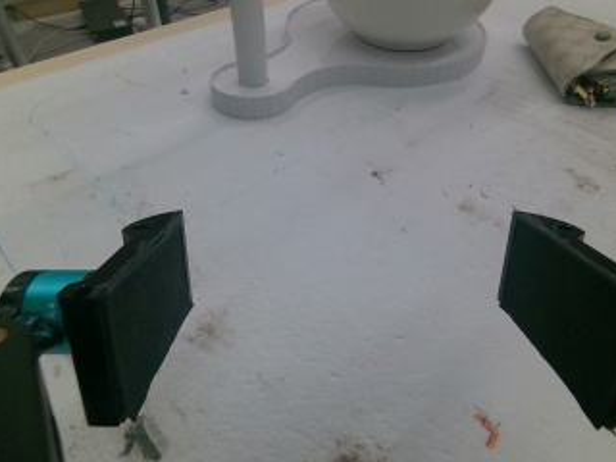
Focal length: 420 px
Input: The spot at pixel (516, 405) is how far from the camera? Reply in plain English.
Output: Around 14.7 cm.
Input: what is distance between the spot at pixel (307, 355) and the spot at pixel (426, 164)
Reply in plain English.
Output: Just about 13.9 cm.
Input: What's the length of the vector from the spot at pixel (322, 137) to the spot at pixel (611, 285)? Reply in plain English.
Output: Somewhere around 20.4 cm.
Input: What is the distance between the camera and the spot at pixel (307, 355)? Reply in plain English.
Output: The spot at pixel (307, 355) sits about 15.9 cm away.
Input: The spot at pixel (426, 164) is how far from the camera? Reply in plain English.
Output: The depth is 24.3 cm.
Input: Pick the nearer of the spot at pixel (611, 285) and the spot at pixel (326, 101). Reply in plain English.
Output: The spot at pixel (611, 285) is the nearer one.
Input: How far does the spot at pixel (322, 137) lie from the point of view of this shot? Reply in plain English.
Output: Maybe 26.0 cm.
